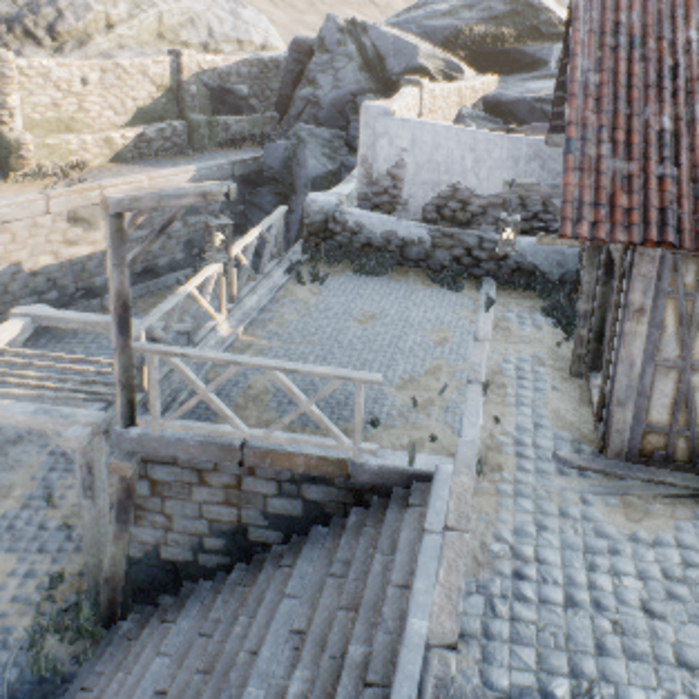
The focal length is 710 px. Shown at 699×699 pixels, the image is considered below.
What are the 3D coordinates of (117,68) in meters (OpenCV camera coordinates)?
(-7.15, -8.81, 22.26)

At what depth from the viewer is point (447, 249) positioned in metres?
14.5

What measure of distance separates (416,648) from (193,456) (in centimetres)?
400

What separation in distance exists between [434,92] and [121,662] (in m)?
16.3

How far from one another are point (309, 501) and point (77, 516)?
219 inches

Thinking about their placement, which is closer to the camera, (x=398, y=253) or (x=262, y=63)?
(x=398, y=253)

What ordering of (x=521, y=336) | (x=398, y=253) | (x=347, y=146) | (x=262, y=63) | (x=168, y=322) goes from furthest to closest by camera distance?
(x=262, y=63) → (x=347, y=146) → (x=398, y=253) → (x=521, y=336) → (x=168, y=322)

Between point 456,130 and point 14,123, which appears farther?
point 14,123

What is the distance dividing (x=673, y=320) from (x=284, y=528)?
551cm

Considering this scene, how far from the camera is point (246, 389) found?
10526mm

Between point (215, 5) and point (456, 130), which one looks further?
point (215, 5)

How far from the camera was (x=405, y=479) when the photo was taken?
899 cm

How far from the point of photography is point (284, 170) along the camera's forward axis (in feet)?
74.9

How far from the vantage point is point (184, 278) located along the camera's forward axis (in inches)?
872

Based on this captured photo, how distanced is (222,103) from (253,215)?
537cm

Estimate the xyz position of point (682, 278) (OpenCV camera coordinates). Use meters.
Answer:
(3.77, -0.80, 7.65)

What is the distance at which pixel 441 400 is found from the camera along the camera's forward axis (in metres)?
10.3

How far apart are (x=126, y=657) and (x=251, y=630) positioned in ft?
8.12

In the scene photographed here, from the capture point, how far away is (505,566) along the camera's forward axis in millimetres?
7509

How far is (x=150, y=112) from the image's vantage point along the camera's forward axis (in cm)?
2373

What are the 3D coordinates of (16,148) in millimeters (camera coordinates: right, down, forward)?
(-8749, -5489, 19866)

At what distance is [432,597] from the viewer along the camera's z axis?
7159 mm

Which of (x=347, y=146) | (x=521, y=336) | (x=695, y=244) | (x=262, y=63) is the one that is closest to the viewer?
(x=695, y=244)
